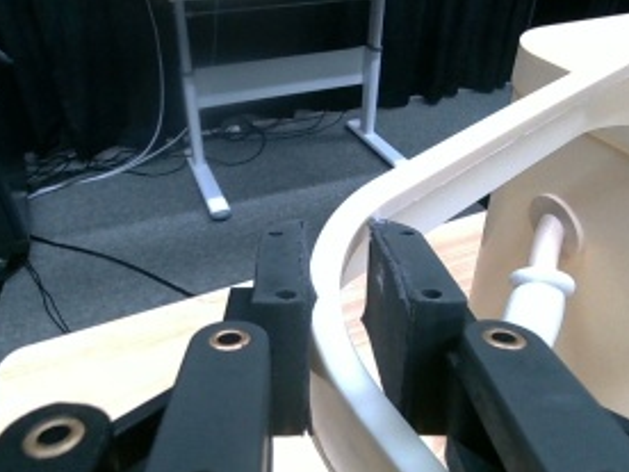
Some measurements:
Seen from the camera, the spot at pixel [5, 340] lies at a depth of 1.23 m.
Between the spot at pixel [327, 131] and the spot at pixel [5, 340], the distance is 1.48 m.
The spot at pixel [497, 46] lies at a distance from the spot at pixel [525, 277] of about 2.52 m.
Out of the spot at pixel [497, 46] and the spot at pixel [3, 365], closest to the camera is the spot at pixel [3, 365].
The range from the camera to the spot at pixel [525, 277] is 0.24 m.
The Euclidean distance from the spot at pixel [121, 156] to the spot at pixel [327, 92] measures 0.94 m.
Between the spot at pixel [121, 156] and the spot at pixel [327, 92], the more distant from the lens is the spot at pixel [327, 92].
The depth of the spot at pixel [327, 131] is 2.19 m.
